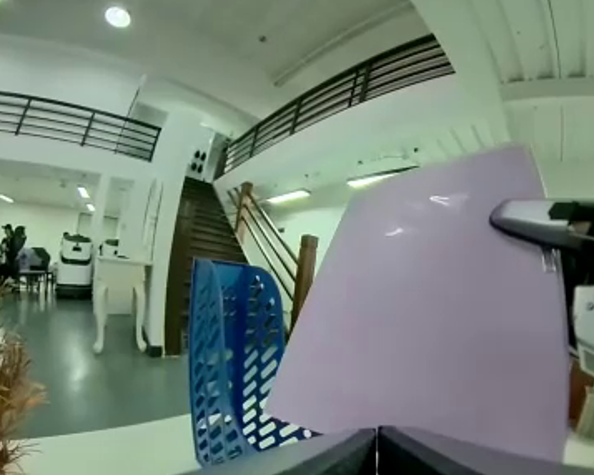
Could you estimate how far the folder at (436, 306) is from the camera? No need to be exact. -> about 17 centimetres
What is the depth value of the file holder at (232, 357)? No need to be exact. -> about 37 centimetres
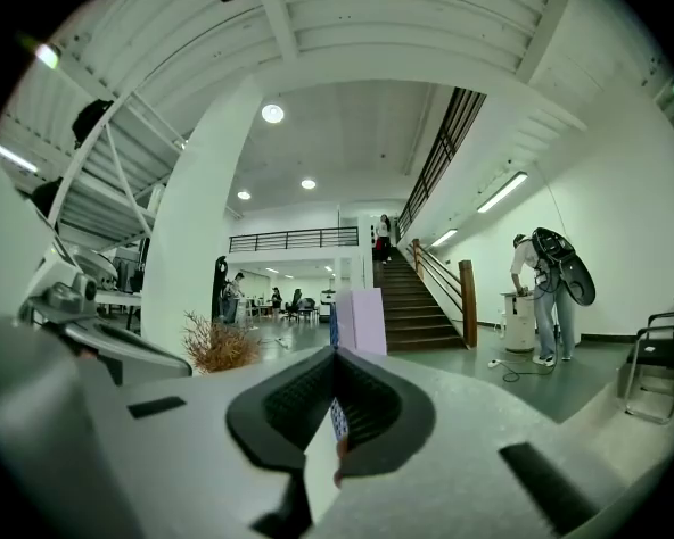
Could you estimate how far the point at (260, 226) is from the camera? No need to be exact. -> about 731 centimetres
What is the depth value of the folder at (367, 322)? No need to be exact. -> about 20 centimetres
